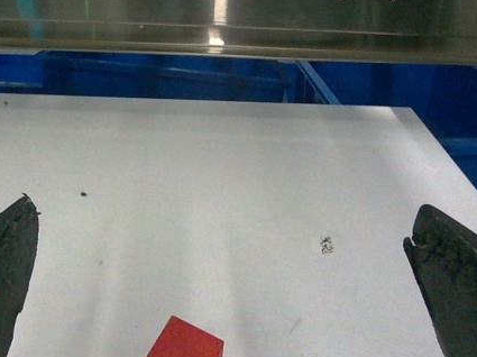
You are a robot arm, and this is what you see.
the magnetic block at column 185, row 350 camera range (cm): 25
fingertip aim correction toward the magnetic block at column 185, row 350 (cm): 1 left, 17 down
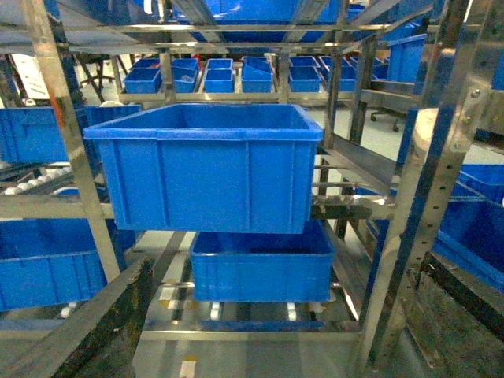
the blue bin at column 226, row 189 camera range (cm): 49
